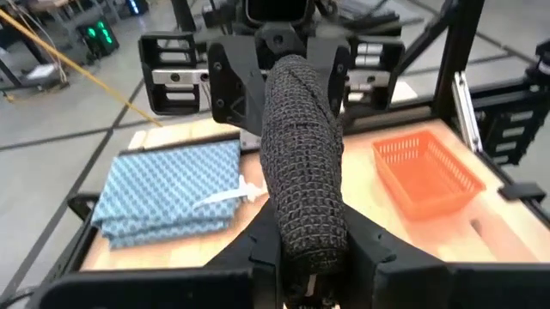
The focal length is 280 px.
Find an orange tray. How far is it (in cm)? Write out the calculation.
Location: (432, 184)
Edges: (398, 137), (452, 211)
Span in the image = √((452 − 398)² + (211 − 137)²) = 92 px
Physical span ≈ 15.7 cm
Distance from the camera = focal length × physical span ÷ span in the image = 280 × 15.7 ÷ 92 = 47.8 cm
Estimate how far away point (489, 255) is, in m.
0.38
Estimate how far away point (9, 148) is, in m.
2.59
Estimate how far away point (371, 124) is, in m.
0.62
